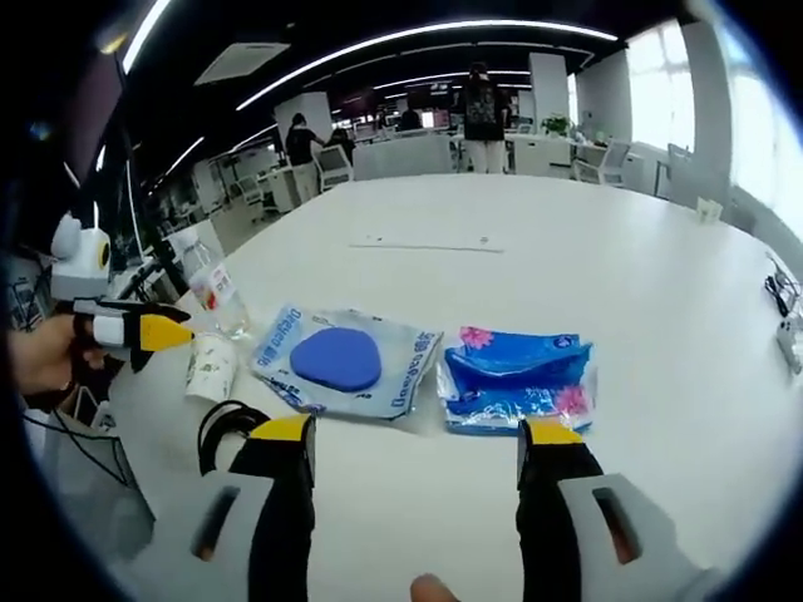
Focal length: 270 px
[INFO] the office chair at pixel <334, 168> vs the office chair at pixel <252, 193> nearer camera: office chair at pixel <334, 168>
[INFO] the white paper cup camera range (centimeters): 22.0
